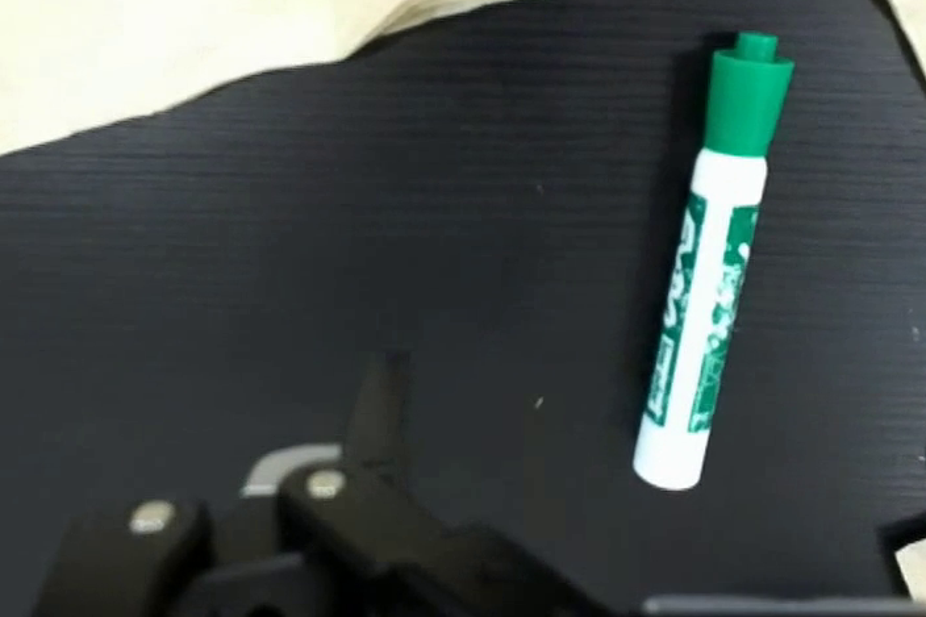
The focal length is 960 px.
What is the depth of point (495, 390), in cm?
26.4
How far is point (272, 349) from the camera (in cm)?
25.8
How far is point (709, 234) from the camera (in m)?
0.229
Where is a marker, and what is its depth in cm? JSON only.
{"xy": [747, 71], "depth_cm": 21.4}
